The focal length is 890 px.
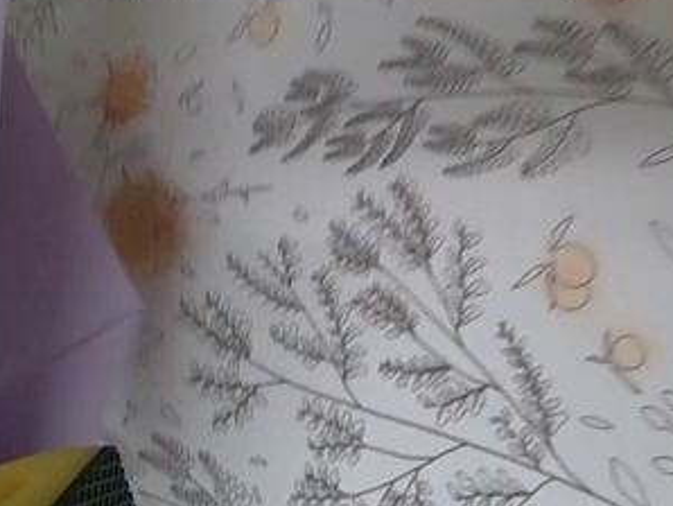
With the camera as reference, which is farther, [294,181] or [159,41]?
[159,41]

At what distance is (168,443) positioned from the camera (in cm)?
24.0

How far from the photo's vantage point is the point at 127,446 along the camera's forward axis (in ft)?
0.813

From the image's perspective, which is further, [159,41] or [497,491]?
[159,41]

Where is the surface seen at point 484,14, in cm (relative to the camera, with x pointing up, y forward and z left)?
(5.2, 18.8, -3.2)

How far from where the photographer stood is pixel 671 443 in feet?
0.555

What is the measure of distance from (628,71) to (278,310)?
101 millimetres

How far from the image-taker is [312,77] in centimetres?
21.4

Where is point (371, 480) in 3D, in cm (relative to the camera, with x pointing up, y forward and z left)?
(-5.1, 20.7, -0.9)

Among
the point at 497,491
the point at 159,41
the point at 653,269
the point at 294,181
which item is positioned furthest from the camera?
the point at 159,41

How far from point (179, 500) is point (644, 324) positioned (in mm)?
129

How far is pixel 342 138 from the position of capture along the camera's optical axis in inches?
8.25

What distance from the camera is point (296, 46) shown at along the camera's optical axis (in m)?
0.216

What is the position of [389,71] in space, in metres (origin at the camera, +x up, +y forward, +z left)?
(0.042, 0.202, -0.012)

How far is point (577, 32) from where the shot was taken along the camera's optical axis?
0.580 feet

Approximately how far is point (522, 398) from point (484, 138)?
5.6 centimetres

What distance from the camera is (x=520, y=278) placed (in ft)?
0.609

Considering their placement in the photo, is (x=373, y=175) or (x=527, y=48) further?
(x=373, y=175)

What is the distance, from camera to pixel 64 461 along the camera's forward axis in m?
0.091

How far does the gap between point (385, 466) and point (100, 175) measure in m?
0.113

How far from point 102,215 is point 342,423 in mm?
92

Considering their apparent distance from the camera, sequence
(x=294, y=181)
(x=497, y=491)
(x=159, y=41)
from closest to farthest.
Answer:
(x=497, y=491) → (x=294, y=181) → (x=159, y=41)

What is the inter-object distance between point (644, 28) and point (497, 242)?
0.179ft
